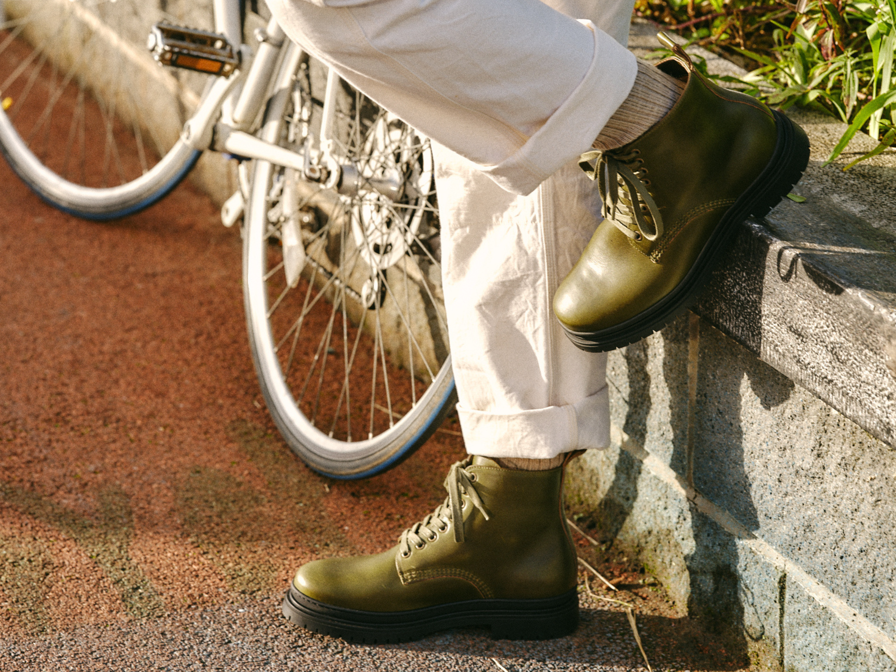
Operator: Could you estimate how far the ribbed beige sock at x=641, y=107 is from the camera, in cm?
Robot: approximately 113.2 cm
Operator: closer to camera: the rolled trouser cuff at x=571, y=119 or the leather upper at x=466, y=564?
Robot: the rolled trouser cuff
Operator: What distance separates the spot at pixel x=525, y=30 from the camera, in cm?
Robot: approximately 107.8 cm
